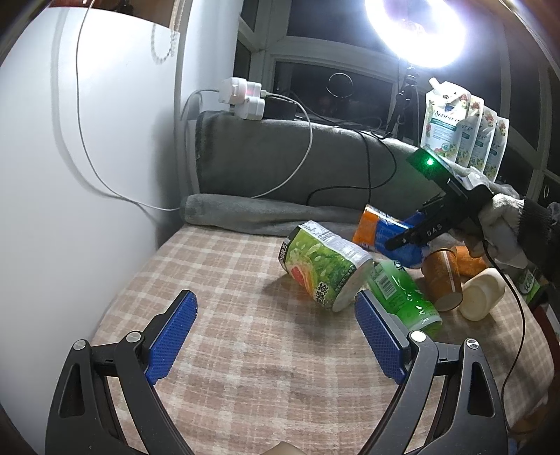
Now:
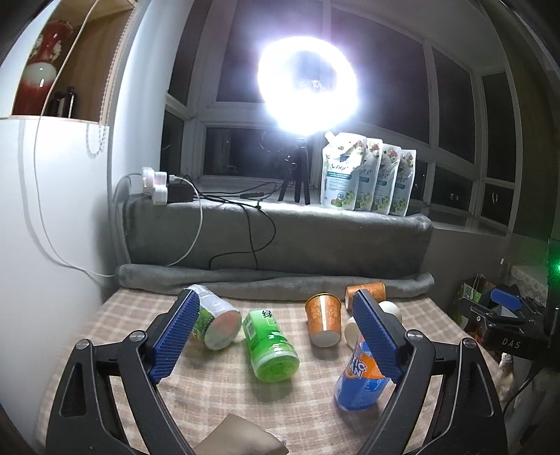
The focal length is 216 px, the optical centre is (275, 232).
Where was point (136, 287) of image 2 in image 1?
[208, 224]
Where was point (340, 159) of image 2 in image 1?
[445, 108]
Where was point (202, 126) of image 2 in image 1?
[272, 59]
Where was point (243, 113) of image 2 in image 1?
[316, 50]
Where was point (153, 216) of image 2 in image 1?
[241, 135]
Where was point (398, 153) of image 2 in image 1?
[493, 118]
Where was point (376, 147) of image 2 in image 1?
[477, 106]
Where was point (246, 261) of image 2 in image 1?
[355, 199]
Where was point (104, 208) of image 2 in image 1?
[168, 126]
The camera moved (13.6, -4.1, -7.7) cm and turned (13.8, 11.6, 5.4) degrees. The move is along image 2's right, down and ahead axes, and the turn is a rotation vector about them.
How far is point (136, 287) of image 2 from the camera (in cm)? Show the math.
In image 1: (208, 224)
Lens distortion: too large to triangulate
Depth ≈ 42.2 cm
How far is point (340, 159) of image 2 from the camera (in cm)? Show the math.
In image 1: (445, 108)
Lens distortion: too large to triangulate
Depth ≈ 57.1 cm
